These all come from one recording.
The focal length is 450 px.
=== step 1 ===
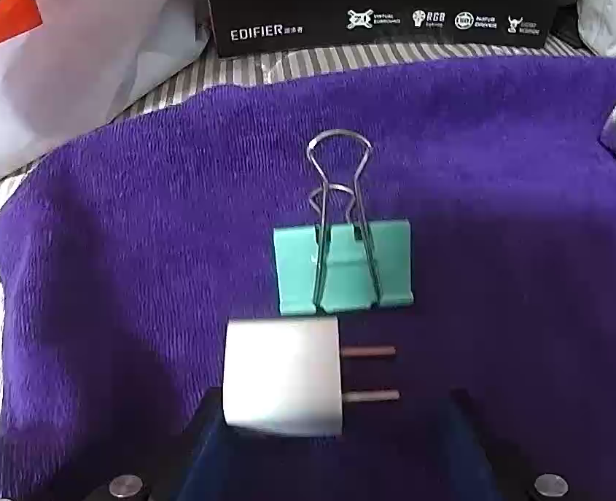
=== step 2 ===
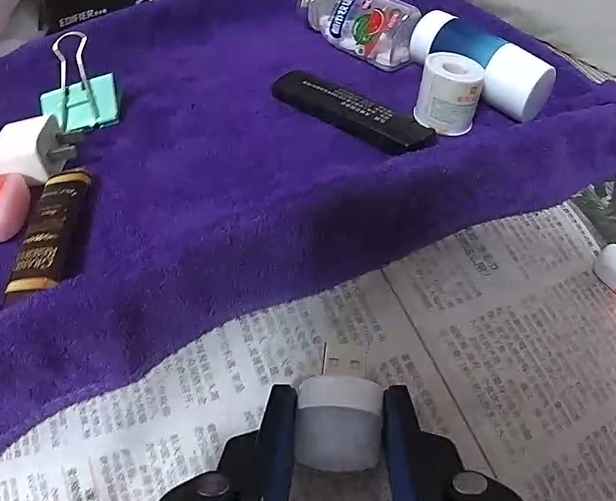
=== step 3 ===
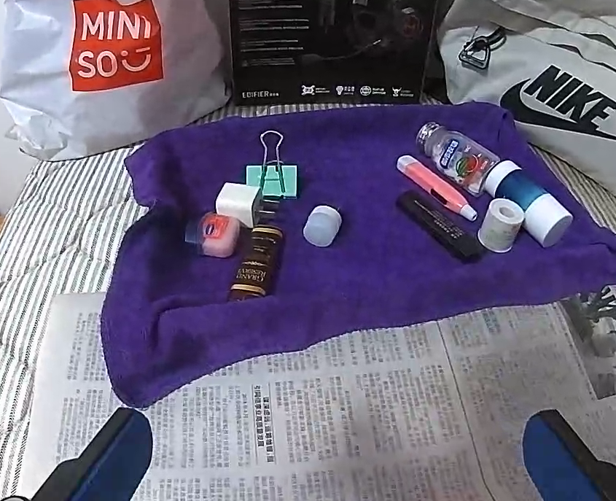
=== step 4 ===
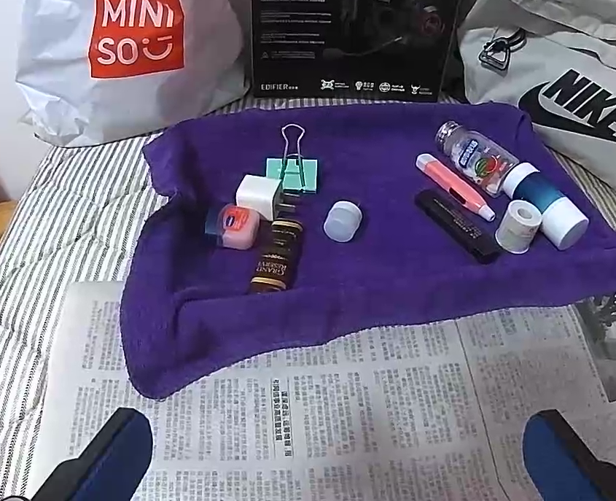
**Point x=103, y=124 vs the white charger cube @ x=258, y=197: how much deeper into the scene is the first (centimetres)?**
7.6 cm

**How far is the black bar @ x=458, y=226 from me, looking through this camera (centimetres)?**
32.3 cm

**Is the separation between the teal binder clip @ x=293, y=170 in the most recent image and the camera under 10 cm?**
nope

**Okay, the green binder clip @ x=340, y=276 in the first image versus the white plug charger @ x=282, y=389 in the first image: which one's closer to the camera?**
the white plug charger

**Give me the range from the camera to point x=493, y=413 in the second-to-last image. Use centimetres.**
23.7 cm

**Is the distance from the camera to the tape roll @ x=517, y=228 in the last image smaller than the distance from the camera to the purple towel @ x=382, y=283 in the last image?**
nope

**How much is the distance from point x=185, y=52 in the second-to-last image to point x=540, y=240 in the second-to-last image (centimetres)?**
34.7 cm

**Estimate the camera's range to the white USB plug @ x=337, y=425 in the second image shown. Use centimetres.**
10.3 cm

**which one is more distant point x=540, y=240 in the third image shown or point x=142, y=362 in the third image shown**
point x=540, y=240 in the third image shown

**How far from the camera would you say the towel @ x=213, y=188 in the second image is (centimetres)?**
17.5 cm

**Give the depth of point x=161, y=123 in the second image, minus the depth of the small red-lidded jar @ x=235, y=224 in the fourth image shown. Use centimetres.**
-10.5 cm

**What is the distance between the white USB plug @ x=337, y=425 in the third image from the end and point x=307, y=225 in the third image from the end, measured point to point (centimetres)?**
5.6 cm

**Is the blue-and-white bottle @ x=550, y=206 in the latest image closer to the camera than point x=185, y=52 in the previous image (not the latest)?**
yep

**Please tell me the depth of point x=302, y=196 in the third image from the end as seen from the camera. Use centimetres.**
12.5 cm

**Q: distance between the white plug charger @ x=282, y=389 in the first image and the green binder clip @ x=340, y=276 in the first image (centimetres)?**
4.4 cm

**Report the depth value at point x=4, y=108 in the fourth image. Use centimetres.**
53.9 cm

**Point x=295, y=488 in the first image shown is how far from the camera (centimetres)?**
10.8 cm

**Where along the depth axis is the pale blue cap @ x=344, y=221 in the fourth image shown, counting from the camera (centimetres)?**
31.4 cm

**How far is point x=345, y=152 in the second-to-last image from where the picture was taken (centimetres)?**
40.5 cm

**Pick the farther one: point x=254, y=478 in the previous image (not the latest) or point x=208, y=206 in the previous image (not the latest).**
point x=208, y=206 in the previous image (not the latest)

